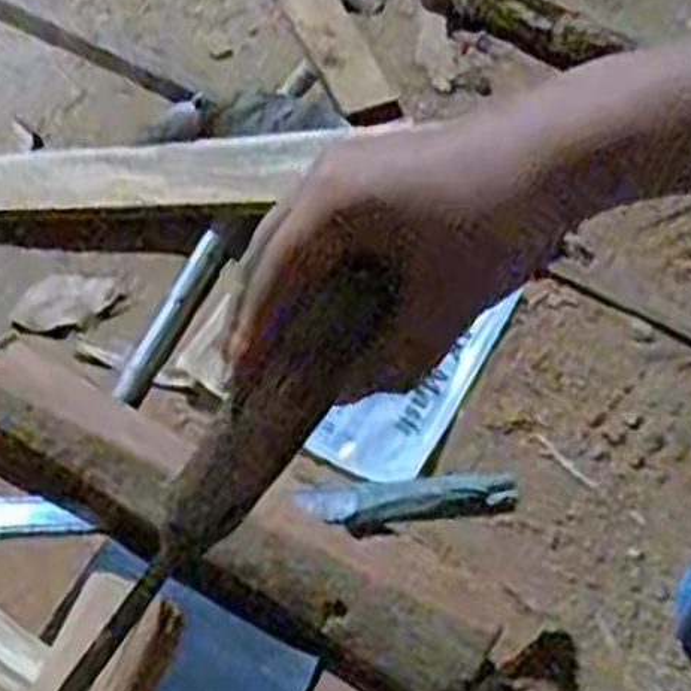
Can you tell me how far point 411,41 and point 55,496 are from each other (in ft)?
1.496

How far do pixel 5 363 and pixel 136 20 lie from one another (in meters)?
0.358

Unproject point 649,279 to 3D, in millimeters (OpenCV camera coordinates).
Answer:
(195, -42, 752)

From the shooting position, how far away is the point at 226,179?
2.464ft

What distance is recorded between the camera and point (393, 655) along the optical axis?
553mm

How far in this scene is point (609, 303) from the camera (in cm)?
75.4

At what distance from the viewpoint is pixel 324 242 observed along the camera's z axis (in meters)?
0.350

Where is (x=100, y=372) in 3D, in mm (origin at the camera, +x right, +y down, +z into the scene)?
(-153, 17, 717)

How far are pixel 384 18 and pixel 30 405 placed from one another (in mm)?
439

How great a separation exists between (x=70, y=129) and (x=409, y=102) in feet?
0.803

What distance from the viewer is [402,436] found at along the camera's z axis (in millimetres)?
699

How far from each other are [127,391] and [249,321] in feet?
1.199

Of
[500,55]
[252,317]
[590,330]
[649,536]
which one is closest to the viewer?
[252,317]

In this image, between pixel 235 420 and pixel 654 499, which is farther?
pixel 654 499

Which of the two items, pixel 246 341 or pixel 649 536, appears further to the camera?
pixel 649 536

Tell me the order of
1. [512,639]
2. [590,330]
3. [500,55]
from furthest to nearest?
1. [500,55]
2. [590,330]
3. [512,639]

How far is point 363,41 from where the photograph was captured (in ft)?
2.807

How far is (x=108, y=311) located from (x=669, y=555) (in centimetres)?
37.2

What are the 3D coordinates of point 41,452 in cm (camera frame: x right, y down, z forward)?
(-15.7, 5.6, 59.4)

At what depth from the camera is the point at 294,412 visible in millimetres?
384

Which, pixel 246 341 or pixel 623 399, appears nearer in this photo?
pixel 246 341

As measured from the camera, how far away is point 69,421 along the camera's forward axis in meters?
0.595

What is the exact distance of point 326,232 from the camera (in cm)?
34.8
